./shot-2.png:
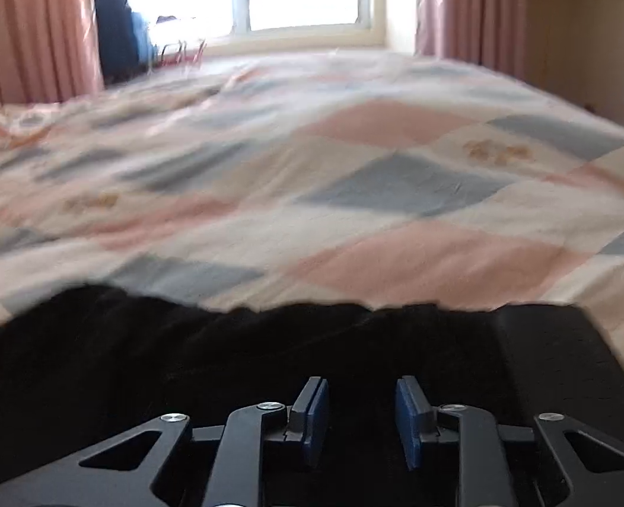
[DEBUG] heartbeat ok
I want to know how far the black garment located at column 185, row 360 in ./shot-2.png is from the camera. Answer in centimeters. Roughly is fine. 18
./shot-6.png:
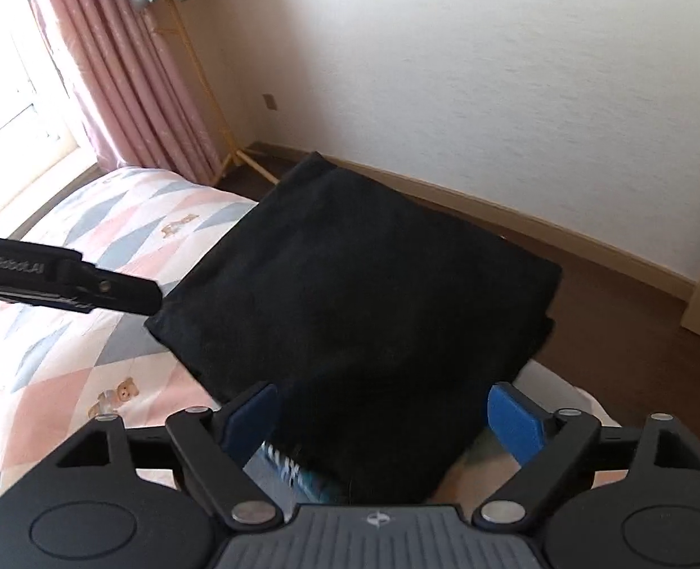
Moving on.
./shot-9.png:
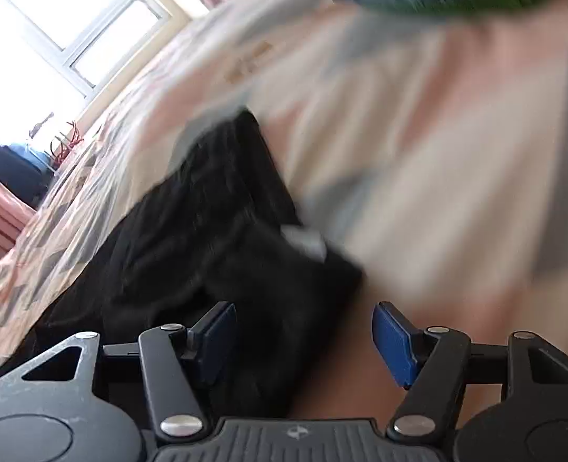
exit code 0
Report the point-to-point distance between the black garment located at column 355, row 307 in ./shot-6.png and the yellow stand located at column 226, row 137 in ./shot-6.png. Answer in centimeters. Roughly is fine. 193
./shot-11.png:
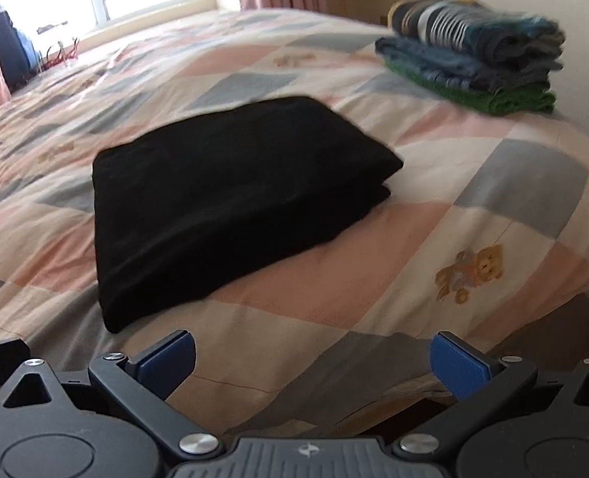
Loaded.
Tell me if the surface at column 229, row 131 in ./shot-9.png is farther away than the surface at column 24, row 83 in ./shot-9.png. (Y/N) N
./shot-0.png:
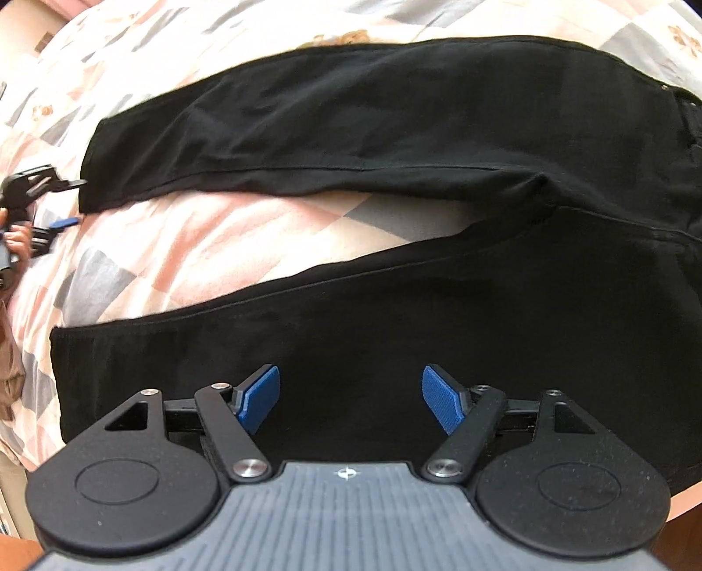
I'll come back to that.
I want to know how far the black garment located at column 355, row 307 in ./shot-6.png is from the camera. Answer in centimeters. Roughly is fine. 25
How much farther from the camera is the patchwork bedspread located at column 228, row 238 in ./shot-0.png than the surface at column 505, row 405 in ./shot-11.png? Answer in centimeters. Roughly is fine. 17
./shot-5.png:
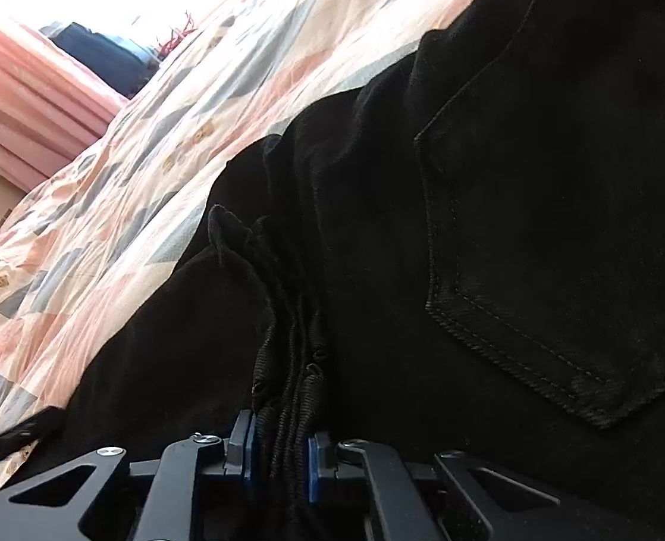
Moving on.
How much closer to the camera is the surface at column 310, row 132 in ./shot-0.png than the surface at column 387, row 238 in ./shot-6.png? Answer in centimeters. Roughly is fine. 6
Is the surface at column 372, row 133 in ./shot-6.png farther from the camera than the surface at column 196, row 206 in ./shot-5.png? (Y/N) Y
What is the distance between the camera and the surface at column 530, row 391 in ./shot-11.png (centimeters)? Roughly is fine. 7
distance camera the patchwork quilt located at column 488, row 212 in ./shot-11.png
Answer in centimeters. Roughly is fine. 31
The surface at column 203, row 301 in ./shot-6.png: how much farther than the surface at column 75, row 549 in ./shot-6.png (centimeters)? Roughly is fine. 27
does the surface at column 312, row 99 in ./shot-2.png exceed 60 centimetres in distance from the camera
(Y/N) Y
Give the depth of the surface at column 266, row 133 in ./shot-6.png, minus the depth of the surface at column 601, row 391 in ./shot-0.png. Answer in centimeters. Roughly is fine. 200
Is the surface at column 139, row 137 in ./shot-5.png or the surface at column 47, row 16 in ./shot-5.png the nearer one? surface at column 139, row 137 in ./shot-5.png
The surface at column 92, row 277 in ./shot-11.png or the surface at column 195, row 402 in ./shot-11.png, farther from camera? surface at column 92, row 277 in ./shot-11.png
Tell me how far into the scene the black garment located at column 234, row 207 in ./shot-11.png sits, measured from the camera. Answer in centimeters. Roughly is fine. 29
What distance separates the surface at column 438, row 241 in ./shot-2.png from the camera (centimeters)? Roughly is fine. 32
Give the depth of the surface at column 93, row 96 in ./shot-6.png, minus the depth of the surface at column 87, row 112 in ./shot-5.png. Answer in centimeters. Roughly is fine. -30
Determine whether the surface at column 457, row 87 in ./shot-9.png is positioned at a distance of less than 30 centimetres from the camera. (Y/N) Y
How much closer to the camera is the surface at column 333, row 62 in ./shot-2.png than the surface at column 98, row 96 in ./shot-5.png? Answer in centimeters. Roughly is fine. 46
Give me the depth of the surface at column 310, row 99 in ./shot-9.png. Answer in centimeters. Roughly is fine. 35
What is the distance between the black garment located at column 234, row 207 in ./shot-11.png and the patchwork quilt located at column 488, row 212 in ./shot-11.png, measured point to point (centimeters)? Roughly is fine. 23
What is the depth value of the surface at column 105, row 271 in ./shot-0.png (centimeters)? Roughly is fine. 29
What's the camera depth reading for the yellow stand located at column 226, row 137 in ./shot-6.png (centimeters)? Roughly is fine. 192
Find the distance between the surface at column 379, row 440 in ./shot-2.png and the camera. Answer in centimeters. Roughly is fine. 13
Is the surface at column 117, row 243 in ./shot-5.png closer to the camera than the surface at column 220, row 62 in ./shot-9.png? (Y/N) Y
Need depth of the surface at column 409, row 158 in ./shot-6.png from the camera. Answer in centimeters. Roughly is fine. 153
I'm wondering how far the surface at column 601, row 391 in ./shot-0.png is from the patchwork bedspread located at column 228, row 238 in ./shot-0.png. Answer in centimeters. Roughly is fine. 28
